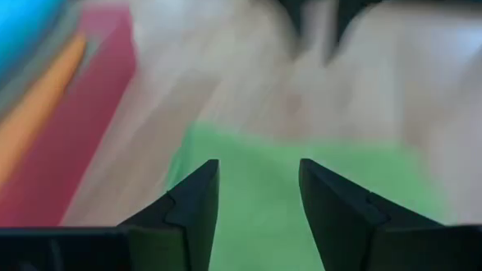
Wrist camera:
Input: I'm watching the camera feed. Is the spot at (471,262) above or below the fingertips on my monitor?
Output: Below
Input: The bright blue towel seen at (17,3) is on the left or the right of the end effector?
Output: Left
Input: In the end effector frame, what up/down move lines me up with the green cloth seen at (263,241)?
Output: 0.086m down
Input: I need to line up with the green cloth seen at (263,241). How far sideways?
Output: 0.010m to the right
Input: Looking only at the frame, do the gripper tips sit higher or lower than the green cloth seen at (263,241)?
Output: Higher
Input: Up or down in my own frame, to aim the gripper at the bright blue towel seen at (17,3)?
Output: Up
